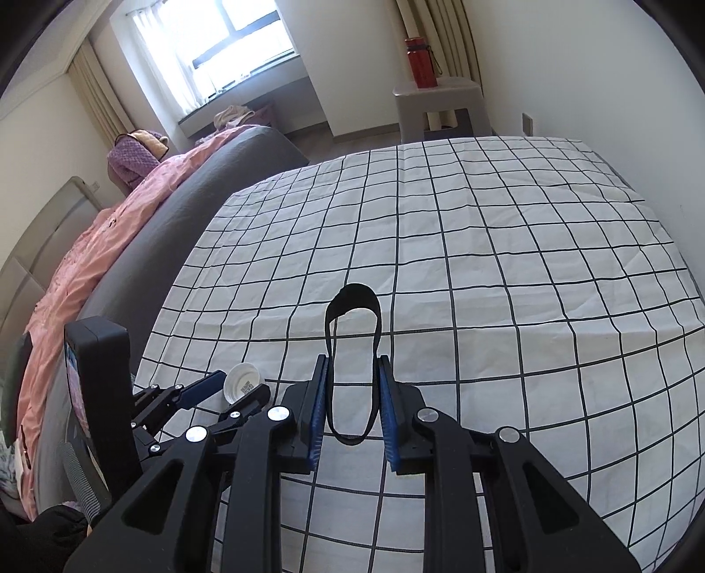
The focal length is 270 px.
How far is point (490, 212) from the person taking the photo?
9.94 inches

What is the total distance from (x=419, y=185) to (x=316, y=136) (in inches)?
82.24

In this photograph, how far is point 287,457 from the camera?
6.5cm

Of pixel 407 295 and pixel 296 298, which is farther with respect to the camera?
pixel 296 298

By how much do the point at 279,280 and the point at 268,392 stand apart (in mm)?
130

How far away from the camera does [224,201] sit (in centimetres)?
72.3

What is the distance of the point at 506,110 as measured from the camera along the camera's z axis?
871 mm

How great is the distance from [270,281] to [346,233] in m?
0.100

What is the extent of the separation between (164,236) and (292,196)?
1.311 ft

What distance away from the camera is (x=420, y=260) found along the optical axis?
0.239 metres

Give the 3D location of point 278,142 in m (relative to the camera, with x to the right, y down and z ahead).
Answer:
(-0.305, -0.631, 0.958)

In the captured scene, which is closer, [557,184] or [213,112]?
[557,184]

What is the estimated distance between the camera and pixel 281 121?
79.82 inches

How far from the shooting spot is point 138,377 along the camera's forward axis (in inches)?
9.98

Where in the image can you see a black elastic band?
(352, 292)

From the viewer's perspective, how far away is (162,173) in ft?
2.637

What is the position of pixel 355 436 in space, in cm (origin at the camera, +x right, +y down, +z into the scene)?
(0.2, 9.4, 16.5)
